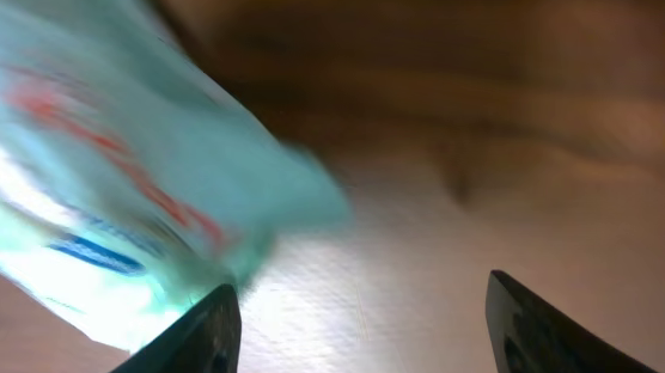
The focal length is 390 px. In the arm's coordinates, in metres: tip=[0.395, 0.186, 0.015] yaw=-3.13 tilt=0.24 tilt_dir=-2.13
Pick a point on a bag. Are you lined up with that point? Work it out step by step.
Bag: at (142, 187)
Spot straight below the gripper: (343, 269)
Error right in the image ≈ -0.052 m
Error up in the image ≈ 0.029 m
Image right, in the arm's axes = (cos(yaw), sin(yaw)) = (cos(-3.13), sin(-3.13)) = (-1.000, -0.012)
Image up, in the arm's axes = (-sin(yaw), cos(yaw)) = (0.012, -1.000)
Move = error right * image right + error up * image up = -0.052 * (-1.000, -0.012) + 0.029 * (0.012, -1.000) = (0.052, -0.028) m
New position = tip + move = (0.395, 0.186) + (0.052, -0.028) = (0.447, 0.158) m
Length of the move = sqrt(0.052^2 + (-0.028)^2) = 0.059 m
Lined up (within 0.02 m)? 0.059 >= 0.02, so no
